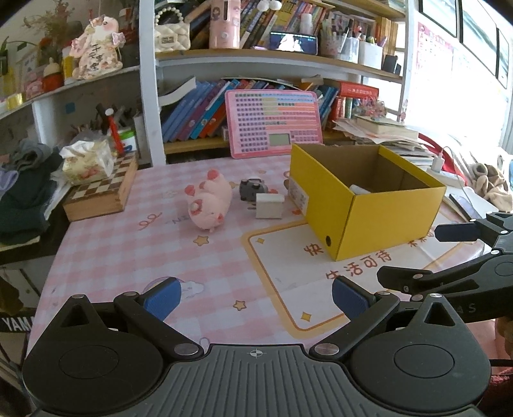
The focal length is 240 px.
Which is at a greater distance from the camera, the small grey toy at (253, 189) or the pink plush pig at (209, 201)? Depth comparison of the small grey toy at (253, 189) and the pink plush pig at (209, 201): the farther is the small grey toy.
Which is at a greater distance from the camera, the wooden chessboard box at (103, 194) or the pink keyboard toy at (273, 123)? Depth comparison of the wooden chessboard box at (103, 194) and the pink keyboard toy at (273, 123): the farther is the pink keyboard toy.
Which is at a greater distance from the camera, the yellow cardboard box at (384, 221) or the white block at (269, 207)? Depth comparison of the yellow cardboard box at (384, 221) and the white block at (269, 207): the farther is the white block.
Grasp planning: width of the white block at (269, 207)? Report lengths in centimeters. The physical width of the white block at (269, 207) comes out to 5.1 centimeters.
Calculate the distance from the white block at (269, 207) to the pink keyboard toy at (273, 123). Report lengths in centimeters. The real-world distance between the white block at (269, 207) and the pink keyboard toy at (273, 123) is approximately 39.9 centimeters.
